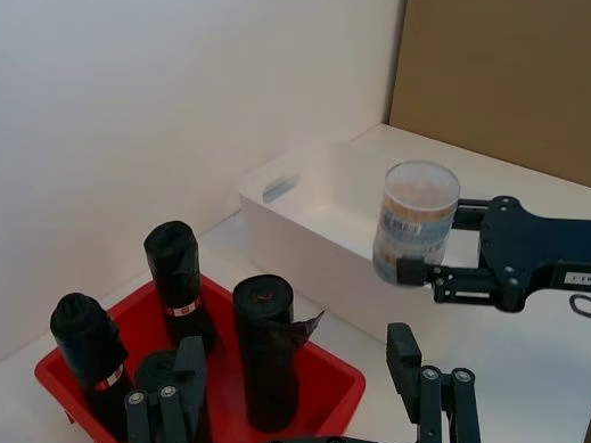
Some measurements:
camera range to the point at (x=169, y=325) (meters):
0.432
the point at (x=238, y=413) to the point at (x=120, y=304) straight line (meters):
0.158
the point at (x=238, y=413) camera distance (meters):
0.434
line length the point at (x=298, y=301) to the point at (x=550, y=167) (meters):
0.551
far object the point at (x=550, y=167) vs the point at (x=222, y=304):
point at (x=550, y=167)
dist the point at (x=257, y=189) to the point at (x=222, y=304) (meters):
0.174
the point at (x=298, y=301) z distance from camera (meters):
0.554
